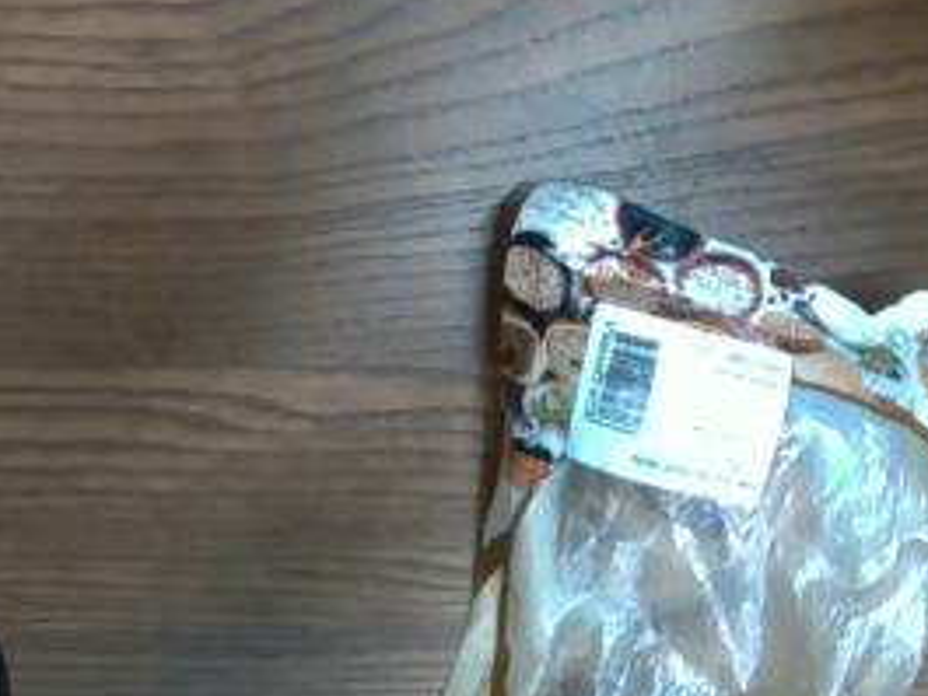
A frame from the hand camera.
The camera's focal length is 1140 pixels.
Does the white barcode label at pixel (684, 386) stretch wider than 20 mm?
Yep.
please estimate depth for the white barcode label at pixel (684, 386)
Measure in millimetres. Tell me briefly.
Approximately 271 mm.
